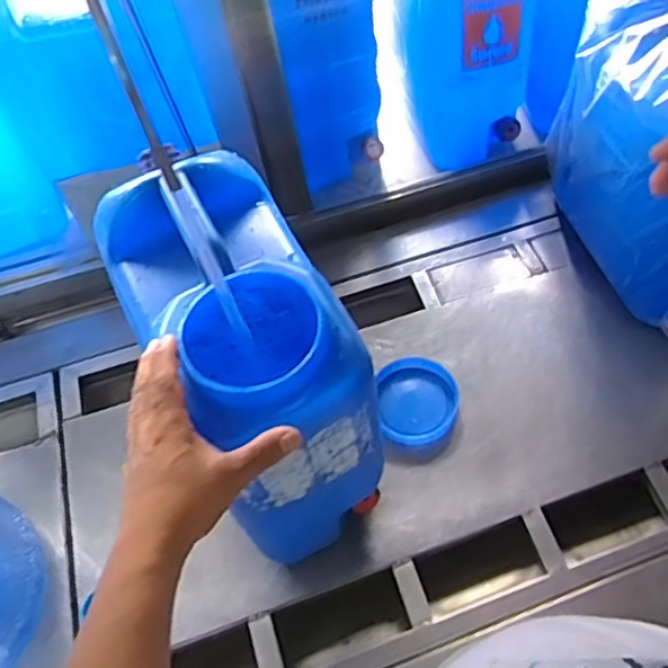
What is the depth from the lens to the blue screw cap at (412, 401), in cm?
90.6
